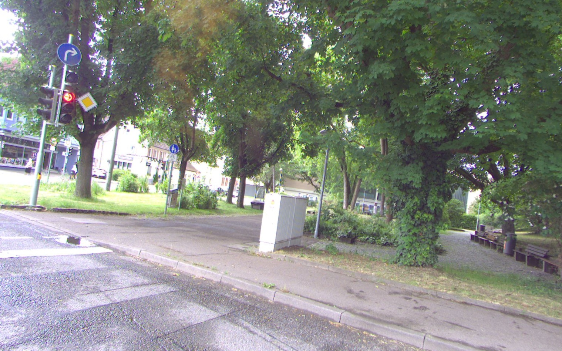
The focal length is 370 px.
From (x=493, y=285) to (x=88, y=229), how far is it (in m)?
9.48

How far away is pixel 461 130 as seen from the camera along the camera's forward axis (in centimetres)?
804

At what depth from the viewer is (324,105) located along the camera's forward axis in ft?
26.7

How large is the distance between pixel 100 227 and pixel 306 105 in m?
6.20

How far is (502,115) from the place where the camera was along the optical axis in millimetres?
5892

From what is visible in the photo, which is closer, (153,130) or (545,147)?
(545,147)

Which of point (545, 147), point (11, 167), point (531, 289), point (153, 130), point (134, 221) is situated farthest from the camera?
point (11, 167)

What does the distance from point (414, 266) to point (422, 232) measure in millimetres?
797

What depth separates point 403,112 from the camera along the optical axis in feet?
22.7

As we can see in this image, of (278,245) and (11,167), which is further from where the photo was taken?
(11,167)

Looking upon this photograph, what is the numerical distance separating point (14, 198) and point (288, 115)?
9656 mm

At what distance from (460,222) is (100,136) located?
4985cm

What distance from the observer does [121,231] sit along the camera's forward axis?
30.5ft

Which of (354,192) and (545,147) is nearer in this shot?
(545,147)

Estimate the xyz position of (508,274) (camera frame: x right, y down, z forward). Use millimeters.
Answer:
(6606, 2778, 10235)

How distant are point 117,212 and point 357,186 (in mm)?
31516

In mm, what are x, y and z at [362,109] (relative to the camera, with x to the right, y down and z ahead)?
(1746, -1357, 7802)

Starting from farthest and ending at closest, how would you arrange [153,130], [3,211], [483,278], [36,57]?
[153,130], [36,57], [3,211], [483,278]

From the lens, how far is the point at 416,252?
825 cm

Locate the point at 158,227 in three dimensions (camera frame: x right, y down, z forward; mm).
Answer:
(-3751, 1544, 11316)

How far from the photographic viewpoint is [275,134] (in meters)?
25.4

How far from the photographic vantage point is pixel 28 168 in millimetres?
36378

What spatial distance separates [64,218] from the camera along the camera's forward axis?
1034 cm
